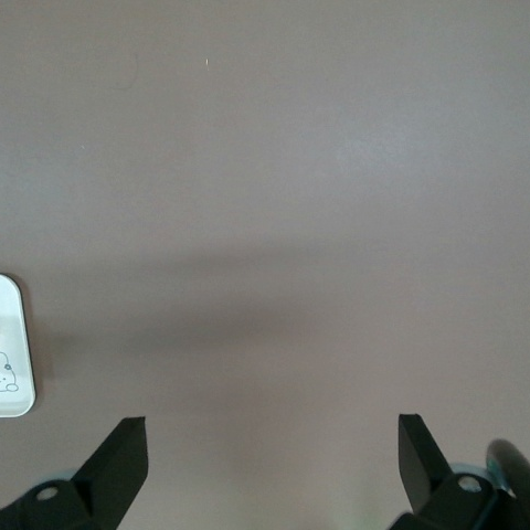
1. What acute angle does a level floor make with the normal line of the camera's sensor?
78°.
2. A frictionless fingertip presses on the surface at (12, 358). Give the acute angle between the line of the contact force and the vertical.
1°.
